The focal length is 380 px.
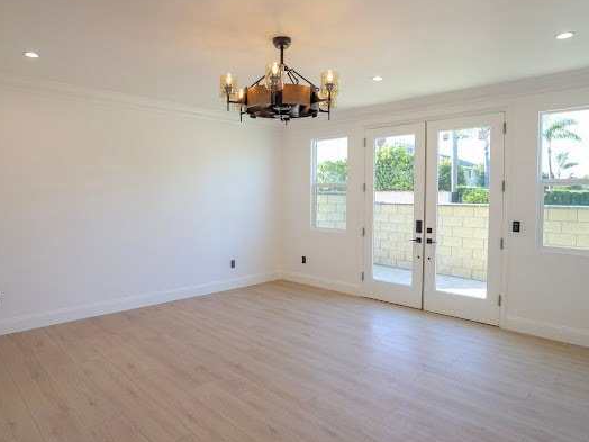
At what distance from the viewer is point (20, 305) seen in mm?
3779

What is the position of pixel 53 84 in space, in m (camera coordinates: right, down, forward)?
(-2.52, -1.42, 3.78)

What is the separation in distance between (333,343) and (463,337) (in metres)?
1.34

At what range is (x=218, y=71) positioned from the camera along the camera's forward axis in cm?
347

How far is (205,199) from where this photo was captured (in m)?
5.25

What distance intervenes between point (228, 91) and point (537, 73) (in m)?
2.99

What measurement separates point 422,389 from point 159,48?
10.8 feet

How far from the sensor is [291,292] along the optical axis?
5483 mm

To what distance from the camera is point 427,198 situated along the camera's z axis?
4649mm

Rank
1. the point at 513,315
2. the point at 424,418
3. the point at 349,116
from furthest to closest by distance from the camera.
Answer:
the point at 349,116 > the point at 513,315 > the point at 424,418

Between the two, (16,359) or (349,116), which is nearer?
(16,359)

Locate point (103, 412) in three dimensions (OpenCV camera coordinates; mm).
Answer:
(-1261, 1261, 2458)

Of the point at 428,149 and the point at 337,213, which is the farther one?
the point at 337,213

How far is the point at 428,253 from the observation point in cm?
467

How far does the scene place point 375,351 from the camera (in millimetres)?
3517

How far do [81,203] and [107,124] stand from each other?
959 millimetres

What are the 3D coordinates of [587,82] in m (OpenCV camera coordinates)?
(2.68, -1.27, 3.60)

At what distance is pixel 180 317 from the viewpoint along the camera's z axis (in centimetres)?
432

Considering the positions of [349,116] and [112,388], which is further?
[349,116]

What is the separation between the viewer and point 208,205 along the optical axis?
5.30m

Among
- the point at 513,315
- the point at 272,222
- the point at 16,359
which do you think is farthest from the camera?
the point at 272,222

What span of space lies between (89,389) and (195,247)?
8.53ft

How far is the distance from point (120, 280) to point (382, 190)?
3.51m
